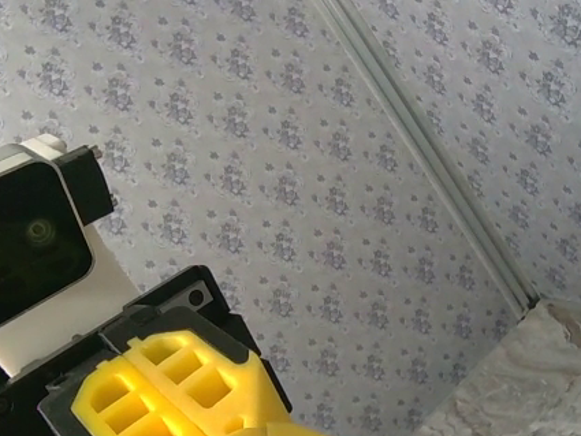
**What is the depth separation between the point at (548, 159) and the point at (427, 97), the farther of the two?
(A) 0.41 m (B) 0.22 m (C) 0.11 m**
C

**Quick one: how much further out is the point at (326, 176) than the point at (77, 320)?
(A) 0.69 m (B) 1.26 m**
A

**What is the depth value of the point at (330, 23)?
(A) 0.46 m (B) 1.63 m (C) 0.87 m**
C

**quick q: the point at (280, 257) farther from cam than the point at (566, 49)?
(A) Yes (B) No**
A

